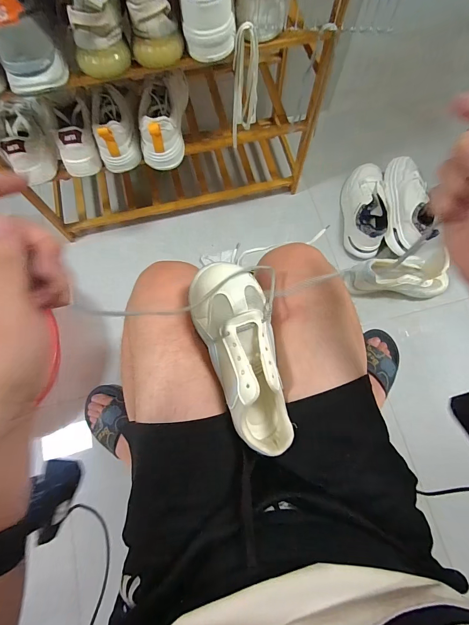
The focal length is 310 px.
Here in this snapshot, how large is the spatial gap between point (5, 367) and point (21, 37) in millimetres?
536

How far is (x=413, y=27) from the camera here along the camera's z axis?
1.439 metres

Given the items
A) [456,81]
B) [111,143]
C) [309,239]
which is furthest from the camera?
[456,81]

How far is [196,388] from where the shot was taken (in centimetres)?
40.2

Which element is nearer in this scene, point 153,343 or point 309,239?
point 153,343

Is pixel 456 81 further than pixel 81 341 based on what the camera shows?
Yes

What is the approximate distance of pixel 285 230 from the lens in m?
0.945

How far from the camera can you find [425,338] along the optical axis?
80.8 centimetres

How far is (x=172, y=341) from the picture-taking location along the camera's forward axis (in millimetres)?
409

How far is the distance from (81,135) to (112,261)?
0.309m

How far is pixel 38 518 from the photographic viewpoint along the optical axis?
0.876ft

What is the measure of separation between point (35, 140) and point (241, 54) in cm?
44.6

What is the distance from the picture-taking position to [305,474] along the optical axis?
39.9 centimetres

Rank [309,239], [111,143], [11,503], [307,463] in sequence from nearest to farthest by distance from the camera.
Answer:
[11,503] → [307,463] → [111,143] → [309,239]

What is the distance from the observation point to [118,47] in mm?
491

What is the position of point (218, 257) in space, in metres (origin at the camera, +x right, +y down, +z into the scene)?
(-0.047, -0.159, 0.912)

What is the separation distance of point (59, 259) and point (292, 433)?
327 millimetres

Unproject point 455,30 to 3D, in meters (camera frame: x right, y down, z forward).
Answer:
(1.008, -1.288, 1.437)

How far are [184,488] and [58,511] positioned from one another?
146mm

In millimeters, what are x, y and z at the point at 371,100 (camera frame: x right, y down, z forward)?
(702, -1086, 1610)

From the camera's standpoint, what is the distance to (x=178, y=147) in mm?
678

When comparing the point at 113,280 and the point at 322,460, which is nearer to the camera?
the point at 322,460

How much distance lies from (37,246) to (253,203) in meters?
0.850
